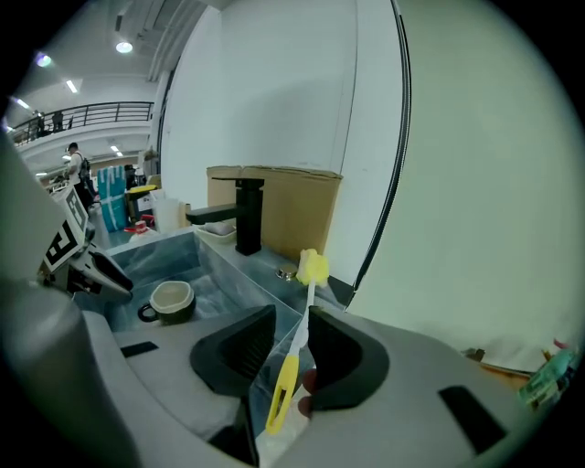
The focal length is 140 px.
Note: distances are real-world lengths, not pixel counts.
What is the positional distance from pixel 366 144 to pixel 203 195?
30.29 inches

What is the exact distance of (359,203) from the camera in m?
0.247

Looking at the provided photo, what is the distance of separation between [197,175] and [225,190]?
0.376m

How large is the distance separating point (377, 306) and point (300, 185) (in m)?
0.435

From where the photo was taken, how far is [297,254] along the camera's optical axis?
0.343m

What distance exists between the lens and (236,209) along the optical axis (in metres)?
0.246

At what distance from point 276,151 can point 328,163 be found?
0.526 feet

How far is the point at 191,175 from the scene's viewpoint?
71.8 centimetres

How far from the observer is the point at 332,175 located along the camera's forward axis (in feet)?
0.824

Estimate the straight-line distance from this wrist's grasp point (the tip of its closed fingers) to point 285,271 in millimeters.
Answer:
155

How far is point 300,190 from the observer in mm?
298

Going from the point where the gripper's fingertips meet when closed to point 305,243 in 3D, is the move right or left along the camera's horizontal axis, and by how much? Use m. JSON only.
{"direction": "right", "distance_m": 0.036}

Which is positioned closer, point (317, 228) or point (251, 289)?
point (251, 289)

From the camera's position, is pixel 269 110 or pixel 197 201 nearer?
pixel 269 110

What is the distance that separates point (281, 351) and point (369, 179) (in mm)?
302

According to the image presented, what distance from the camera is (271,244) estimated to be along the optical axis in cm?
39.2

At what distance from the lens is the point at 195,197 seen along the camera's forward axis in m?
0.733

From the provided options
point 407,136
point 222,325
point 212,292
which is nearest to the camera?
point 222,325

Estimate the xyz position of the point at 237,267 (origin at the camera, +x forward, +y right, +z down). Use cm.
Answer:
(26.7, -11.6, 6.2)

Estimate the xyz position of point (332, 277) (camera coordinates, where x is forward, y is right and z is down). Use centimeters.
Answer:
(28.0, 8.2, 8.6)

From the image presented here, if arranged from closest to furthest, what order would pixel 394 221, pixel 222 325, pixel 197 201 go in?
pixel 222 325 < pixel 394 221 < pixel 197 201

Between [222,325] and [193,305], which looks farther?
[193,305]

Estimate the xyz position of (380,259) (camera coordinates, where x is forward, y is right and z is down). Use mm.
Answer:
(343, 242, 62)

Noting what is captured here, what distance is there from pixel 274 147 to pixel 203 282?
0.451m

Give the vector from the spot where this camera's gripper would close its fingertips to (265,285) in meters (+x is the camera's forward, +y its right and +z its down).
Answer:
(0.128, -0.043, 0.034)

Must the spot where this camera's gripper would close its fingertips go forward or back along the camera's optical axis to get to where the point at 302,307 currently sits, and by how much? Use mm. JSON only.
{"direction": "forward", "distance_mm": 94}

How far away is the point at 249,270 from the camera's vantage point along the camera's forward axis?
0.265m
